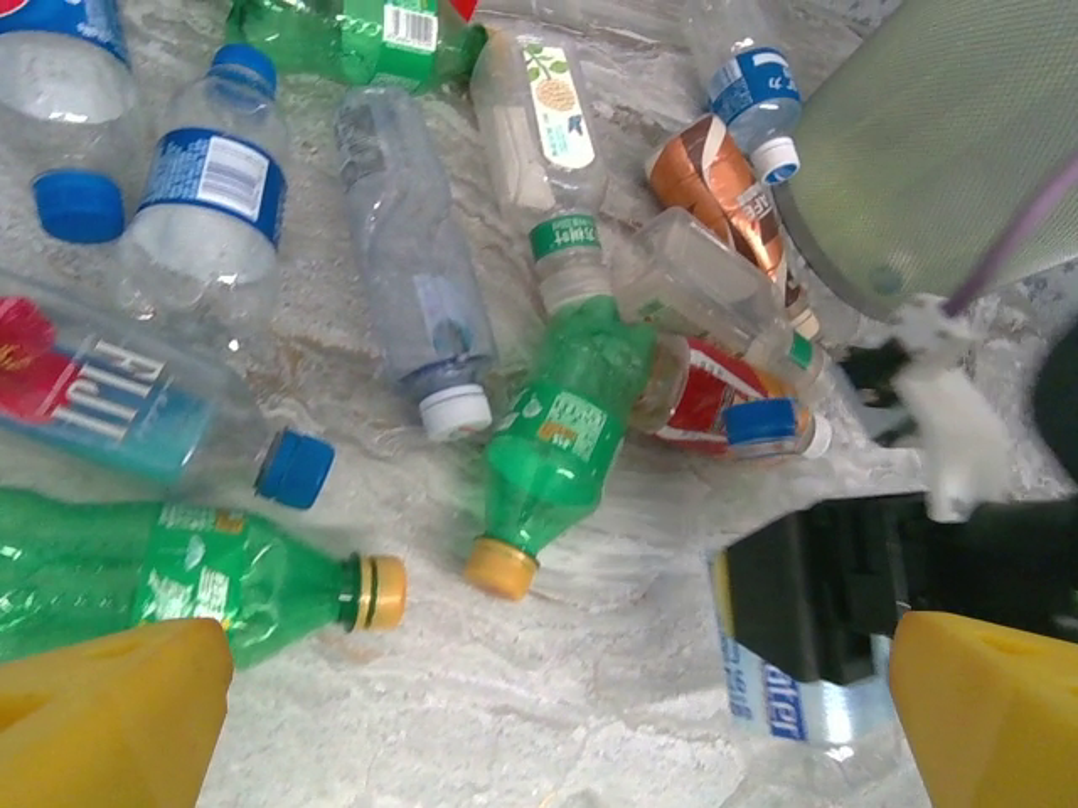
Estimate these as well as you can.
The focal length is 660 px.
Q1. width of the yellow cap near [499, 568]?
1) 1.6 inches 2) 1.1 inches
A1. 2

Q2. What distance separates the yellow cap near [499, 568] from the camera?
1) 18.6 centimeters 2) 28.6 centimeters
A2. 2

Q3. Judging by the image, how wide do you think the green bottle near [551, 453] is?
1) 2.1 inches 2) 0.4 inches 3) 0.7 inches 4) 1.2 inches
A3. 1

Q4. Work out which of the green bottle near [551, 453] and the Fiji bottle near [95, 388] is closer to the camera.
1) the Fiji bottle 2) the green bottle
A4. 1

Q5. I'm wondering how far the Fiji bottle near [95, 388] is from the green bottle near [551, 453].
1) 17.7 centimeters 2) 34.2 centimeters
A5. 1

